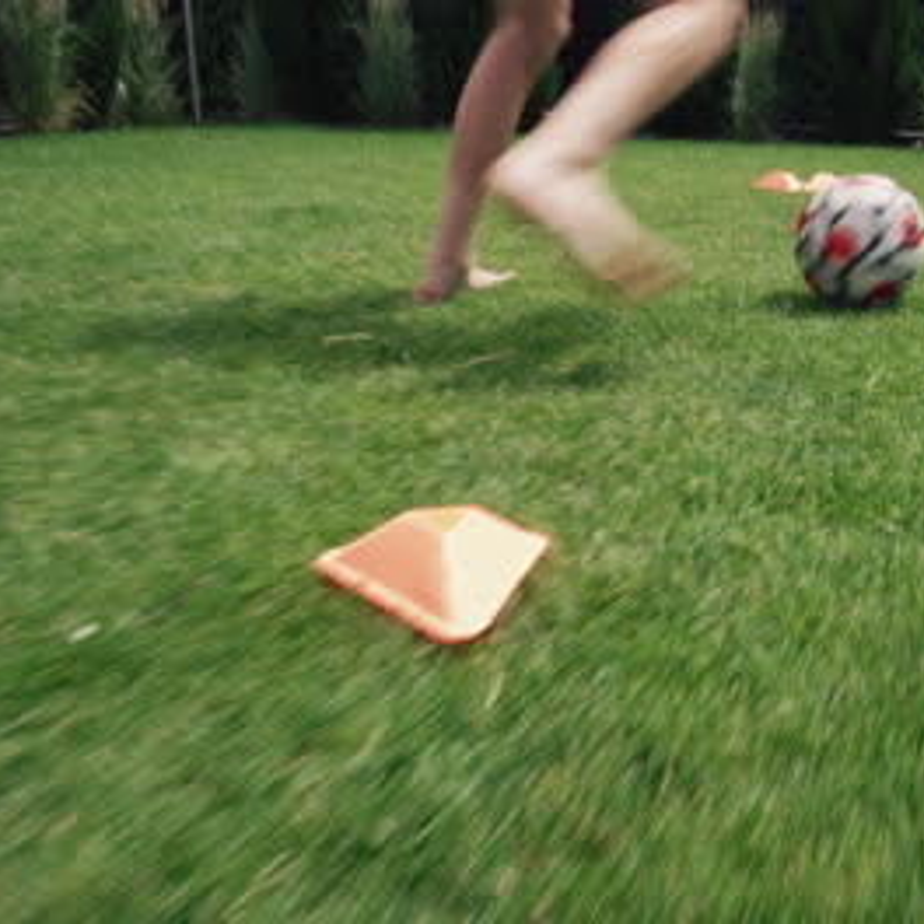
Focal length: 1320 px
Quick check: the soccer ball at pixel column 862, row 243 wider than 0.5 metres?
No

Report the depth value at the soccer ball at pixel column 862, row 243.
About 2.07 metres

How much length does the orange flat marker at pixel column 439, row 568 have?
About 0.18 metres

